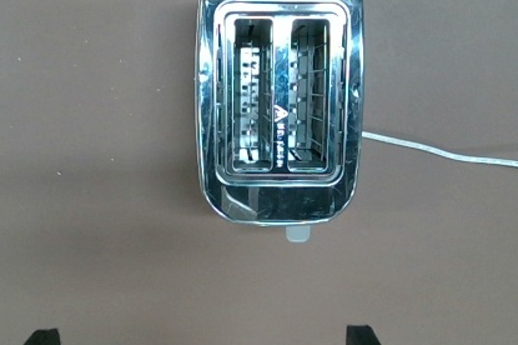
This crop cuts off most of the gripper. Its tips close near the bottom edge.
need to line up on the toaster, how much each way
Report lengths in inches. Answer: Right by 2.1 inches, then up by 3.5 inches
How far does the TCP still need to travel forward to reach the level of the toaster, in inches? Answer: 11.5 inches
